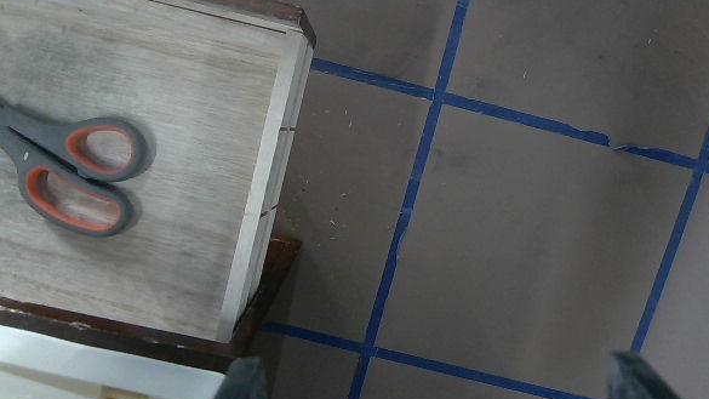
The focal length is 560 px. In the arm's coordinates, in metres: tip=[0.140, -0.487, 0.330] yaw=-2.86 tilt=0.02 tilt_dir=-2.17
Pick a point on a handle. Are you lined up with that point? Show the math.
Handle: at (79, 205)
Spot straight below the gripper: (401, 196)
Gap right in the image ≈ -0.212 m
Gap up in the image ≈ 0.018 m
Image right, in the arm's axes = (cos(yaw), sin(yaw)) = (cos(-2.86), sin(-2.86)) = (-0.961, -0.278)
Image up, in the arm's axes = (-sin(yaw), cos(yaw)) = (0.278, -0.961)
Move = gap right * image right + gap up * image up = -0.212 * (-0.961, -0.278) + 0.018 * (0.278, -0.961) = (0.209, 0.042) m
Target = tip + move = (0.140, -0.487) + (0.209, 0.042) = (0.349, -0.445) m
Distance to move = sqrt(0.209^2 + 0.042^2) = 0.213 m
Lined up (within 0.02 m)? 0.213 >= 0.02, so no
